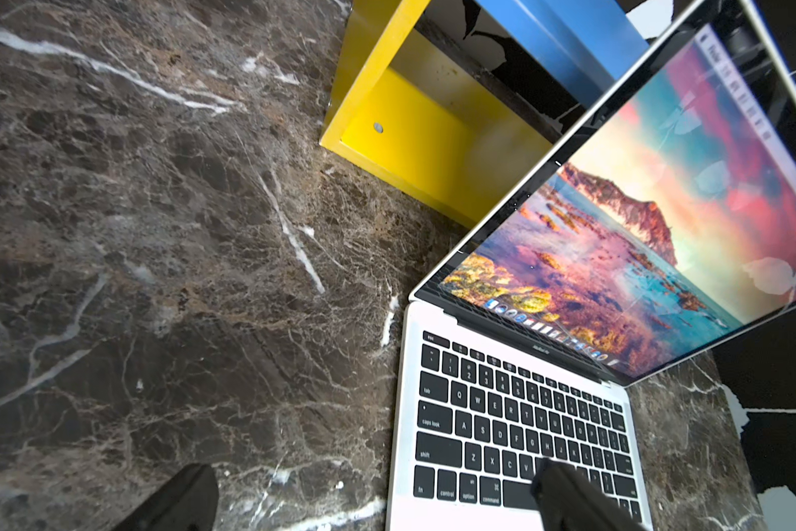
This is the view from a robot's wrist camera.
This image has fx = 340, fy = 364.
Is the laptop lid left or right of the gripper, and by how much? No need to be exact. -> 20 cm right
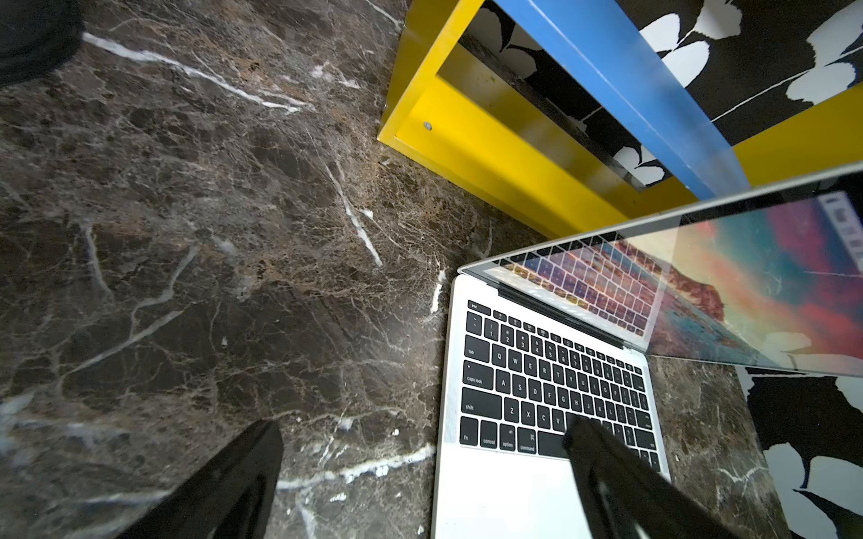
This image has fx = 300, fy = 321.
Is the laptop lid left or right of the gripper, and by how much? No need to be exact. -> 19 cm right
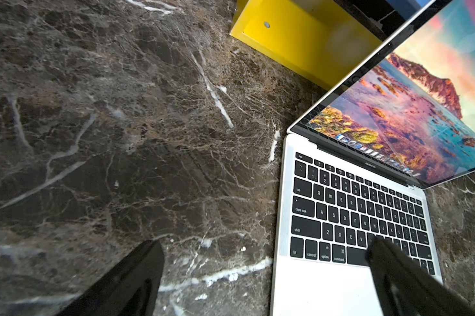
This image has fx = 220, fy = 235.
Is the laptop lid left or right of the gripper, and by how much? No need to be exact. -> 19 cm right
